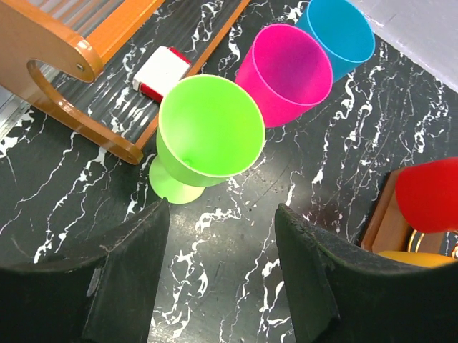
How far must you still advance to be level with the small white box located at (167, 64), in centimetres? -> Approx. 26.9 cm.
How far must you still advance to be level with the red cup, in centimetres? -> Approx. 10.2 cm.
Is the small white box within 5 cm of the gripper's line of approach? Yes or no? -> No.
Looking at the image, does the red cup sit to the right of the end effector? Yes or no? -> Yes.
